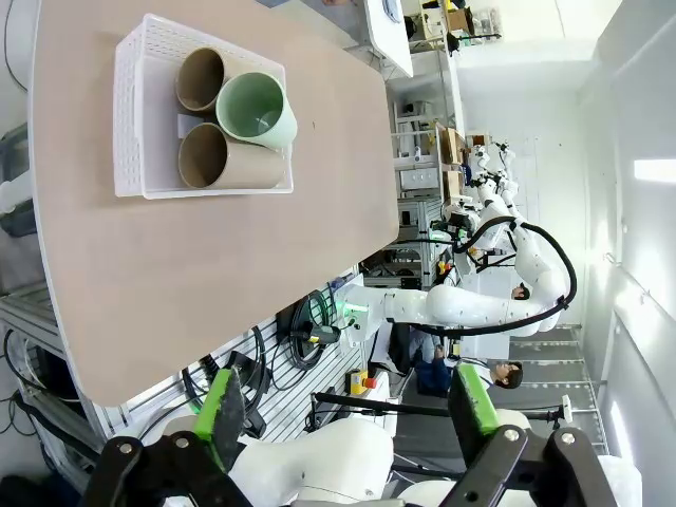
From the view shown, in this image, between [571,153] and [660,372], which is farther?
[571,153]

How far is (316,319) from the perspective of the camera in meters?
1.101

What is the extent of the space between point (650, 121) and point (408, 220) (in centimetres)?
255.6

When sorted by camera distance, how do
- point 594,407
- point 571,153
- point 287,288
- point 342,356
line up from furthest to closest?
point 571,153
point 594,407
point 342,356
point 287,288

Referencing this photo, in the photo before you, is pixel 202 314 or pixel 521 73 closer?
pixel 202 314

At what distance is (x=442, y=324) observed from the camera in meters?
1.130

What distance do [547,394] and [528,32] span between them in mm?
4308

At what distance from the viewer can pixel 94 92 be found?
347mm

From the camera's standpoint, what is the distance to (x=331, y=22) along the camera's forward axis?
4.641 feet

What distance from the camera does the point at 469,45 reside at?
3931 mm

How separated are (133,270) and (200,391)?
13.10 inches

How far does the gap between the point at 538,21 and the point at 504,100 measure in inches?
45.69

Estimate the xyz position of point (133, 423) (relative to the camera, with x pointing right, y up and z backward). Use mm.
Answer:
(-334, -269, -525)

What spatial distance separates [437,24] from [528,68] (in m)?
1.240

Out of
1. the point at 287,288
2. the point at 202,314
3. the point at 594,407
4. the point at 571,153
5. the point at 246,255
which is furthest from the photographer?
the point at 571,153

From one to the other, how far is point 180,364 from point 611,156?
4.665 metres

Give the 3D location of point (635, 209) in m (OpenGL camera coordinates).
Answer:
(3.001, 0.493, -3.014)

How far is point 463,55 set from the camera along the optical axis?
13.144 feet

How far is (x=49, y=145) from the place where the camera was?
30.4 cm

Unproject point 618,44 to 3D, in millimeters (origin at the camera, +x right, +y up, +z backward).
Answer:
(2937, 2236, -2757)

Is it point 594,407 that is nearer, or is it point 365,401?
point 365,401

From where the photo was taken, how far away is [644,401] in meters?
2.560

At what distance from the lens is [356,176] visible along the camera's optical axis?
99.7 cm
